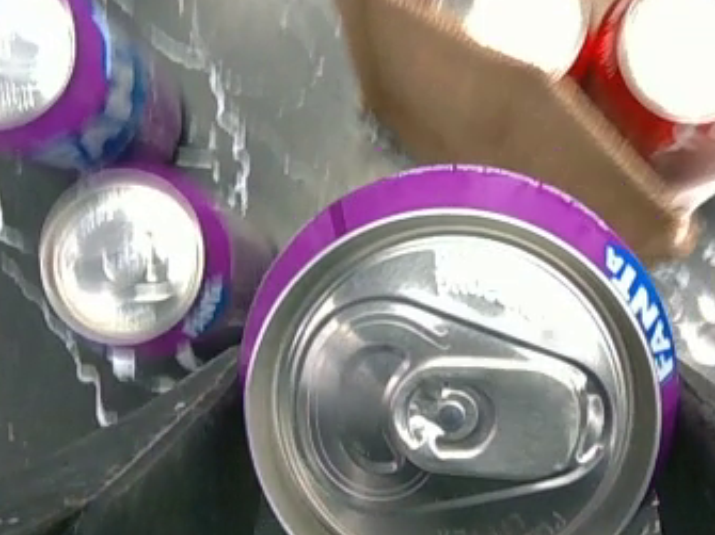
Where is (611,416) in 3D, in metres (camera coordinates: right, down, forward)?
(0.034, 0.020, 0.110)

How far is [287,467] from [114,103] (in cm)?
23.2

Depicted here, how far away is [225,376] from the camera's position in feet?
0.42

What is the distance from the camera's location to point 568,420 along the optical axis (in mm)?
110

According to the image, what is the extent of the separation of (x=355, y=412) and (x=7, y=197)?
34.2 cm

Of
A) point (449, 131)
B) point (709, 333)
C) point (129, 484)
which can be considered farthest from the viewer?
point (709, 333)

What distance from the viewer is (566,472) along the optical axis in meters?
0.11

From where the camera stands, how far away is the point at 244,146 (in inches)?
15.95

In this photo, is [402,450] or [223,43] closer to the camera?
[402,450]

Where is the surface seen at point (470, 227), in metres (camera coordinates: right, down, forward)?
(0.015, -0.005, 0.113)

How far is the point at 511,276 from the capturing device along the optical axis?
11.1 centimetres

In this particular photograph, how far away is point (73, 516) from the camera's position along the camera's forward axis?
3.12 inches

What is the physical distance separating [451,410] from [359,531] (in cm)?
2.1

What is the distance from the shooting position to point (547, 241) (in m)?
0.11

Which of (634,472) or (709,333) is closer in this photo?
(634,472)

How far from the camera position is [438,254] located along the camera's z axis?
4.40 inches

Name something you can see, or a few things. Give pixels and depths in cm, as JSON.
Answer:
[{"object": "purple can", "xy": [459, 406], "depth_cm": 11.1}]
